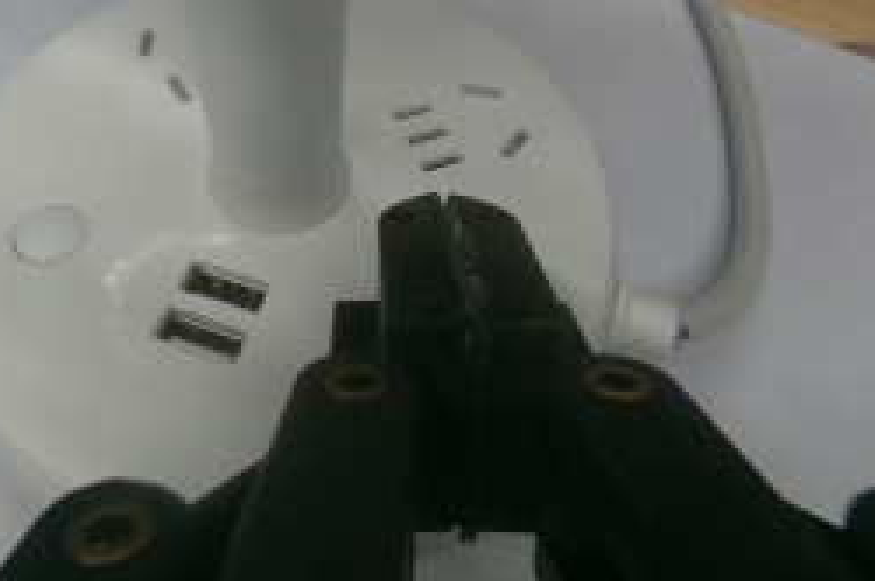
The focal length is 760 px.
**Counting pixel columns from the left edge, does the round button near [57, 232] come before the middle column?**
yes

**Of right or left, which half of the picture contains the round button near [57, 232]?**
left

